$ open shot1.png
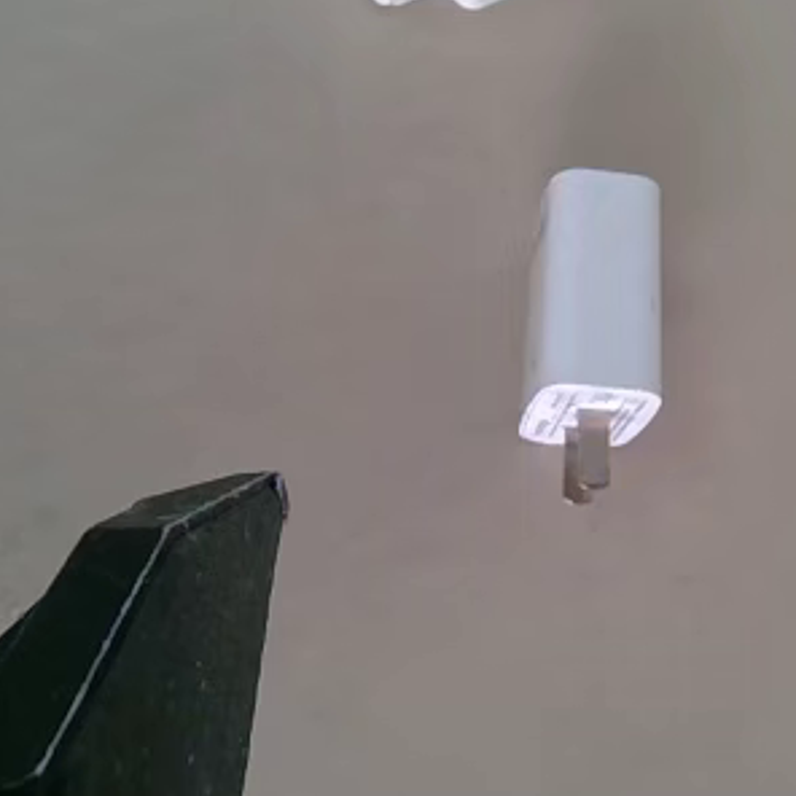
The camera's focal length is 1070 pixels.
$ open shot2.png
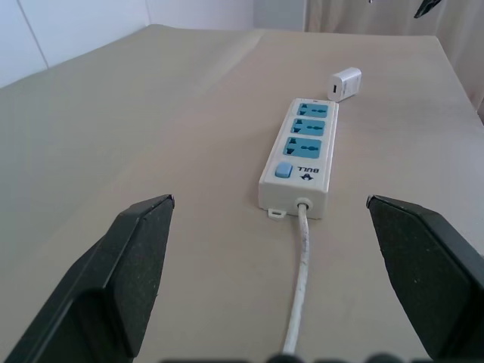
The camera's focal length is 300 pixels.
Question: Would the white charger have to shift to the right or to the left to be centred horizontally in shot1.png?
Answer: Left.

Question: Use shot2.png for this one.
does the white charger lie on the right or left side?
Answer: Right.

